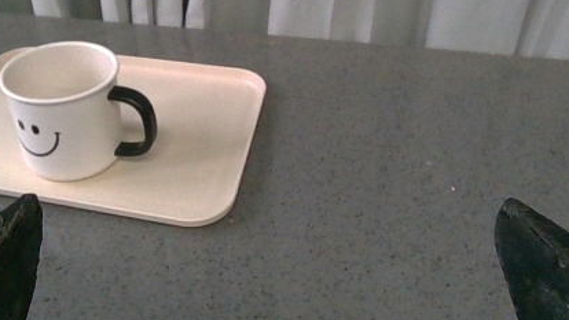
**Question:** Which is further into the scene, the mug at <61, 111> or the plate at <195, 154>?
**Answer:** The plate.

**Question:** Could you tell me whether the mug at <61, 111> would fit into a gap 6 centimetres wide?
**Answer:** No.

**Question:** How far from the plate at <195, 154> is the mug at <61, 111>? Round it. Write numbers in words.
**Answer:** Thirteen centimetres.

